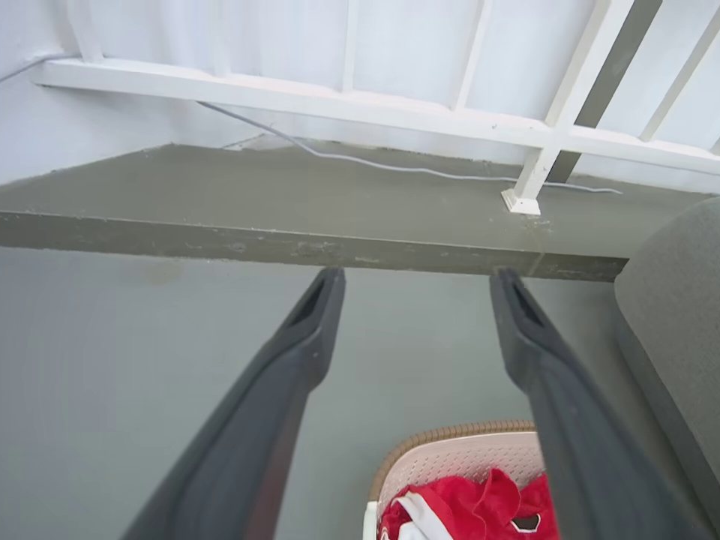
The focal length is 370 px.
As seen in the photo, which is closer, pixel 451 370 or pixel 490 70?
pixel 451 370

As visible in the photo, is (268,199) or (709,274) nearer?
(709,274)

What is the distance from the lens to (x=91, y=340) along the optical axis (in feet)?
1.805

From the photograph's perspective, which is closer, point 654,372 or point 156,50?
point 654,372

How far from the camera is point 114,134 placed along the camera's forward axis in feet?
2.324

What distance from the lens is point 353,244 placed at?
649 millimetres

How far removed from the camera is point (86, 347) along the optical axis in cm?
54.2

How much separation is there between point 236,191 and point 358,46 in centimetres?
40.2

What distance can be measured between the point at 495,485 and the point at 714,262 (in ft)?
1.248

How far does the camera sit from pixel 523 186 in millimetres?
732

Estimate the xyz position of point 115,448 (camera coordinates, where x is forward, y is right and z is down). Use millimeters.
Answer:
(460, -288, 210)

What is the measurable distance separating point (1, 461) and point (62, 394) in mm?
88

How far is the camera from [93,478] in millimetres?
437

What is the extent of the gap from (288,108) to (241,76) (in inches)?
3.41

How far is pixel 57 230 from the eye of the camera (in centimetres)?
62.6

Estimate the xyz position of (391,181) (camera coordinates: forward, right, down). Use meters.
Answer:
(0.781, 0.068, -0.190)

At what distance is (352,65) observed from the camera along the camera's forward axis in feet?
1.872

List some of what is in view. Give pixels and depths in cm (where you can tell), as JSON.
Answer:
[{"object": "basket", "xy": [449, 450], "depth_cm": 36.8}, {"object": "raised concrete ledge", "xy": [284, 218], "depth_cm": 66.0}, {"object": "thin cable", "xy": [412, 169]}]
